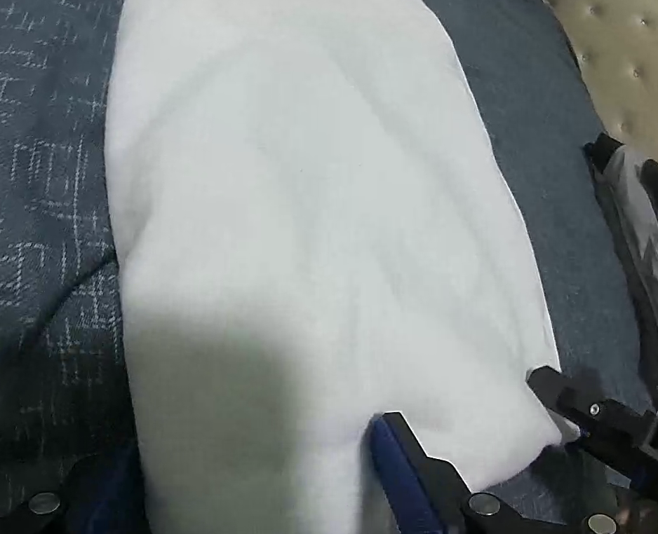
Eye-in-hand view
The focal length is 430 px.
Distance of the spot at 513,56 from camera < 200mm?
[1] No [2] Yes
[1] No
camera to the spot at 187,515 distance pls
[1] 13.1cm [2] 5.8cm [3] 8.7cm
[3] 8.7cm
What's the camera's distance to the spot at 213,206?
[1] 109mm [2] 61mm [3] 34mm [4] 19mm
[1] 109mm
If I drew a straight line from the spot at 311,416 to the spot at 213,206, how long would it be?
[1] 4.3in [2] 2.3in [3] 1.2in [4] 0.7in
[2] 2.3in
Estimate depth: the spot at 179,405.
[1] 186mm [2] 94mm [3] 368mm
[2] 94mm
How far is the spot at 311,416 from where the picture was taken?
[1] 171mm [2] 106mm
[2] 106mm
